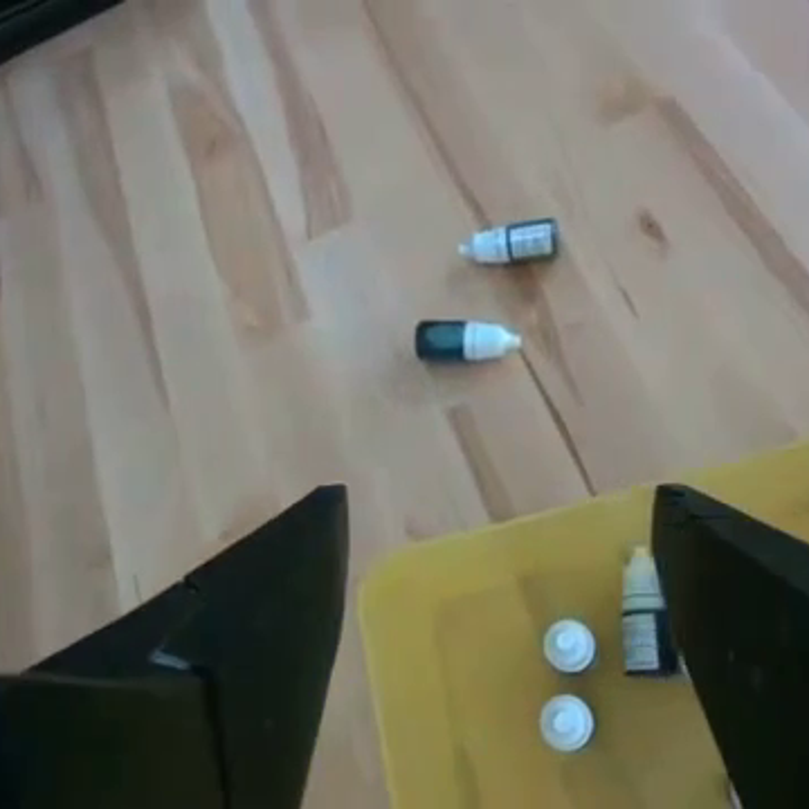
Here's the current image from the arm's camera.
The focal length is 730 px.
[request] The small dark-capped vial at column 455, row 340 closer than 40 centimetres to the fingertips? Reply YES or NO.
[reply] YES
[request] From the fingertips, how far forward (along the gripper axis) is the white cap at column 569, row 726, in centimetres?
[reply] 9.1 centimetres forward.
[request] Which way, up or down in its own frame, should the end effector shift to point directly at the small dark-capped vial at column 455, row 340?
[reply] Move the gripper down.
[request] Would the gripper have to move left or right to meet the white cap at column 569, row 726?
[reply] Right, I think.
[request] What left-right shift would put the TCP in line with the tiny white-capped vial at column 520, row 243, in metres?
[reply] 0.024 metres to the right, approximately.
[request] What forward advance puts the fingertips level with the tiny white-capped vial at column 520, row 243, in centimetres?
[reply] Around 25.9 centimetres to go.
